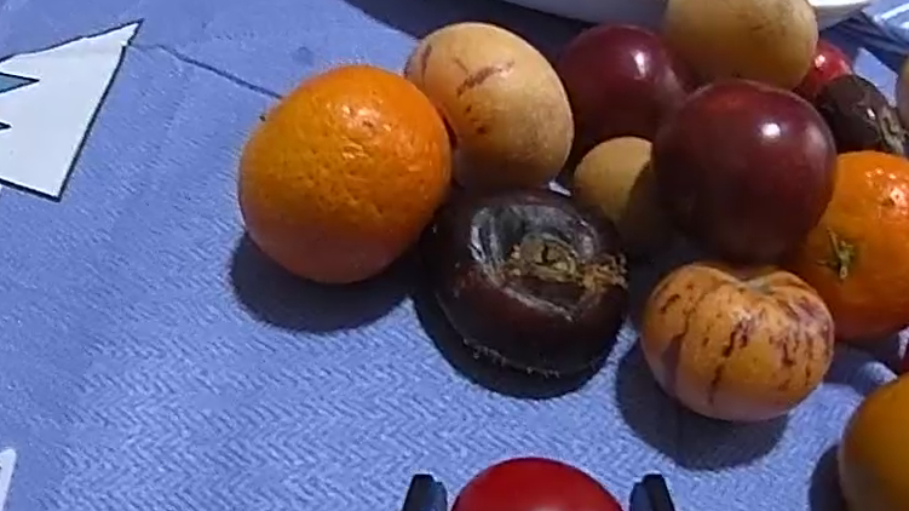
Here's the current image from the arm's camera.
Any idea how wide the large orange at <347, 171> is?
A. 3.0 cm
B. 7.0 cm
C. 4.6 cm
C
